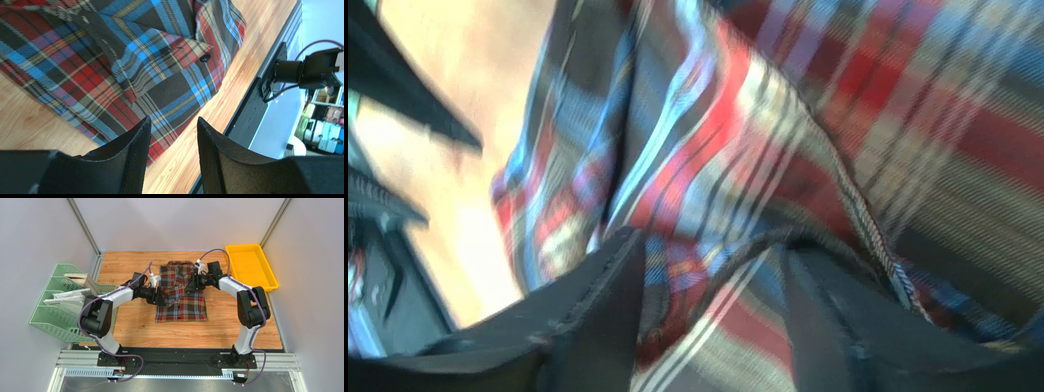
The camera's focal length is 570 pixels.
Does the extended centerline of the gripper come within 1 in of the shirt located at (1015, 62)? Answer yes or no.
no
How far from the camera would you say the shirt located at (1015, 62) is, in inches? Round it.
6 in
